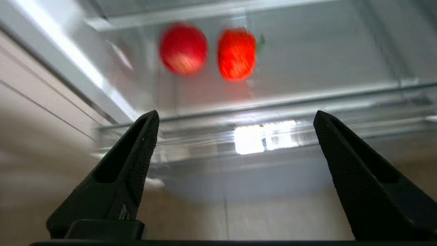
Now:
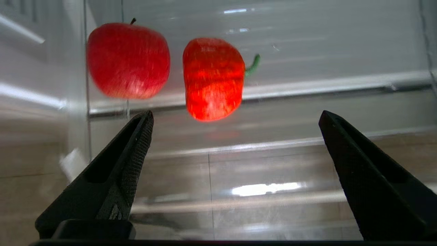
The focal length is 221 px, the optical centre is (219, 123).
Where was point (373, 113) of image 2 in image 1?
[362, 118]
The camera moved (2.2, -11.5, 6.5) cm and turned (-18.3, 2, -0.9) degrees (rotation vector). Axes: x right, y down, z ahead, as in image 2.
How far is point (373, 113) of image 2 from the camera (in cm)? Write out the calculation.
Same point in image 1: (362, 118)
Lens distortion: small
Without the rotation = (362, 118) rotated by (18.3, -2, 0.9) degrees = (360, 48)
Shift in y = 48 - 113 = -65 px
Pixels from centre = 48 - 123 = -75 px
Depth = (focal length · move down - pixels from centre · move ahead) / shift = (221 · (-11.5) - (-75) · 6.5) / (-65) = (-2541.5 - (-487.5)) / (-65) = -2054 / (-65) = 31.6 cm
